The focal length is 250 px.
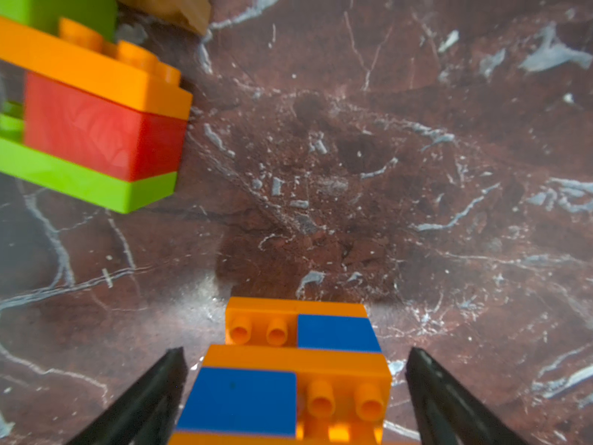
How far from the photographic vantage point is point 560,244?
113 millimetres

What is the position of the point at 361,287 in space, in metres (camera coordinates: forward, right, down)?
(0.119, 0.030, 0.028)

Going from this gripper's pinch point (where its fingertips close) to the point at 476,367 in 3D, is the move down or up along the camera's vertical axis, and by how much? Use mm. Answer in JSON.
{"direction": "down", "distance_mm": 21}

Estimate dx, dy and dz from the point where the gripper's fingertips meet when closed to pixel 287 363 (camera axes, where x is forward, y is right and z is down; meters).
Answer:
(-0.011, -0.003, -0.005)

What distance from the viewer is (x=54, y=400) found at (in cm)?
13.6

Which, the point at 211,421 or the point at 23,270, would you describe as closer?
the point at 211,421

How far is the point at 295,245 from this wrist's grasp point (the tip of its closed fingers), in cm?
4.3

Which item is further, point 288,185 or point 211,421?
point 288,185

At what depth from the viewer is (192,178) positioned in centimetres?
10.5

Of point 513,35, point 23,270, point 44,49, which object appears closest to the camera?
point 44,49

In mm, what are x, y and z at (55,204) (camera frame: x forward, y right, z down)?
(108, -105, -7)

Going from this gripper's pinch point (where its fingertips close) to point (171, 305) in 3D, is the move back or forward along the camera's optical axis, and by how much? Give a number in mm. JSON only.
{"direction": "forward", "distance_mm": 25}

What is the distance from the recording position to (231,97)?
9.6 cm

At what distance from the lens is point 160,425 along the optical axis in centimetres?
8.2

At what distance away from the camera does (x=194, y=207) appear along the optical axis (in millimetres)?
108

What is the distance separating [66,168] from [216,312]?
7.9 cm

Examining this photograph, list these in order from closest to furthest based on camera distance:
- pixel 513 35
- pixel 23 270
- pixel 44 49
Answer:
pixel 44 49
pixel 513 35
pixel 23 270

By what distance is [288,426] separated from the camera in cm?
6.7

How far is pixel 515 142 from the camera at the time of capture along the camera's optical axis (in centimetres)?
10.1

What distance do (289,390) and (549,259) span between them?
127 millimetres

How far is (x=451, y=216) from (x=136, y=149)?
0.397 feet

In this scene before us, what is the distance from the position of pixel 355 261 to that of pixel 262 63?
0.086 metres

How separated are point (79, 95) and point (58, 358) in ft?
0.434

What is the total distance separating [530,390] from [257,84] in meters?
0.196

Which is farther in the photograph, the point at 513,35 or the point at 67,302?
the point at 67,302

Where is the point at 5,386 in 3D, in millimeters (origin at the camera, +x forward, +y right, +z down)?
(134, -157, 83)

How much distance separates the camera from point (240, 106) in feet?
0.319
